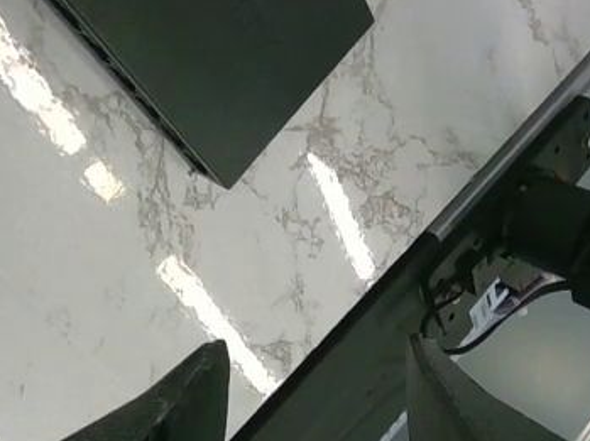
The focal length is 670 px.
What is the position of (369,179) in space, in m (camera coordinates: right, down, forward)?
(0.041, -0.022, 0.368)

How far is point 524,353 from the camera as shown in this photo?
0.592 meters

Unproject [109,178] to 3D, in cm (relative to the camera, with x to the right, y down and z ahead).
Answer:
(-7.2, -1.6, 26.2)

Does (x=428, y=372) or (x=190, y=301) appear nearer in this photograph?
(x=428, y=372)

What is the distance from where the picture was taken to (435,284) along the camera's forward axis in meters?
0.434

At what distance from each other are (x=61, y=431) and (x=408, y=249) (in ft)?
0.778

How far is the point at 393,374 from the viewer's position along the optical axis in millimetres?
449

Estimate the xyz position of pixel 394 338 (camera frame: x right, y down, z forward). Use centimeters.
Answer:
(6.6, 7.9, 43.4)

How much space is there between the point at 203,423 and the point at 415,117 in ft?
0.958

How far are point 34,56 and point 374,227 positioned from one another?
8.41 inches

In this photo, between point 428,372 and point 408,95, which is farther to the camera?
point 408,95

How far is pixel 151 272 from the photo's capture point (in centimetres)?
29.1

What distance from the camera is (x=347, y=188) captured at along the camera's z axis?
14.10 inches

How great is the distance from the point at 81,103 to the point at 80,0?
0.047 meters

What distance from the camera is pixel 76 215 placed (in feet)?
0.848

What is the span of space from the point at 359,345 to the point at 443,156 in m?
0.129

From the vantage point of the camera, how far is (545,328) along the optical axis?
1.974 ft

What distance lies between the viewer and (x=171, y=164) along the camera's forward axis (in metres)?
0.279

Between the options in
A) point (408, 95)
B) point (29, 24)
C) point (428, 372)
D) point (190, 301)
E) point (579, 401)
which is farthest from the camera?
point (579, 401)

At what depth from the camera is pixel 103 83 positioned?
0.249m

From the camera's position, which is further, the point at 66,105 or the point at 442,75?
the point at 442,75

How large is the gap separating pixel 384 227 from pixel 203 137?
167 millimetres

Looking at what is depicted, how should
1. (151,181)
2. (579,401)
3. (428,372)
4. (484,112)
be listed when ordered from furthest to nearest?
(579,401) → (484,112) → (151,181) → (428,372)
